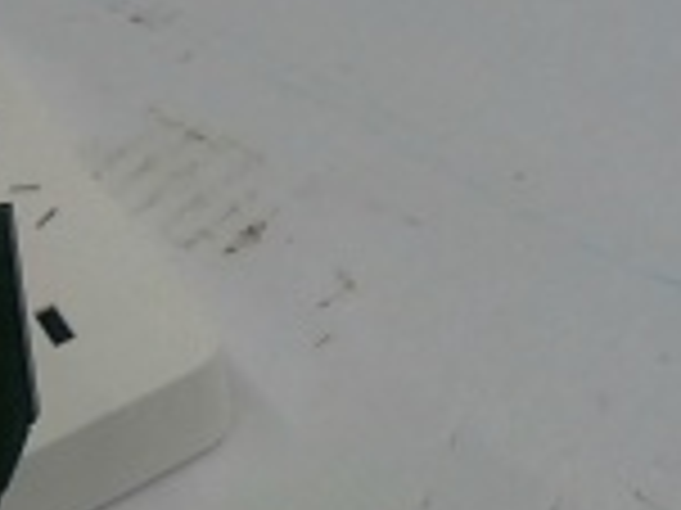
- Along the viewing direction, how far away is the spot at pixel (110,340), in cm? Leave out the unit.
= 21
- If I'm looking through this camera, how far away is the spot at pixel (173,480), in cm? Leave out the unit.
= 22
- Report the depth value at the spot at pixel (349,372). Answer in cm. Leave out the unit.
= 24
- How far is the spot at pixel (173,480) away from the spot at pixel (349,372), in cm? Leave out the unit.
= 5
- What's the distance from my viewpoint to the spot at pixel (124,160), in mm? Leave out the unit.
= 302
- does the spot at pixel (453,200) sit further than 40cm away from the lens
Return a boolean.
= false
